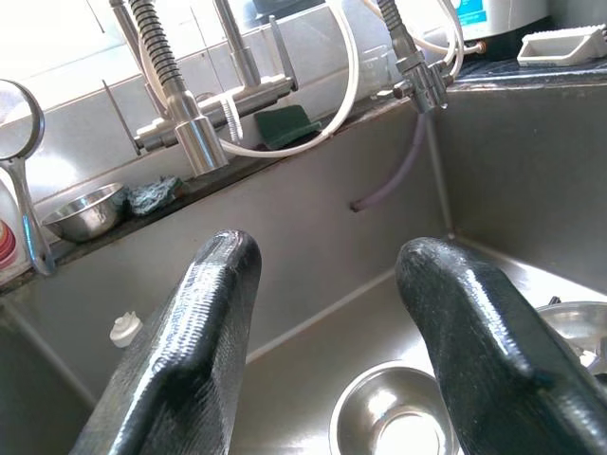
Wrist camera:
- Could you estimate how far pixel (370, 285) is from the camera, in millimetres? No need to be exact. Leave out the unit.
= 544
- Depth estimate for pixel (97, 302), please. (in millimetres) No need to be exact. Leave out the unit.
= 389
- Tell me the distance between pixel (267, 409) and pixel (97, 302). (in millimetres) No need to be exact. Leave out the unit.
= 219
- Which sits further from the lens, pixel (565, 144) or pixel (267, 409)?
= pixel (267, 409)
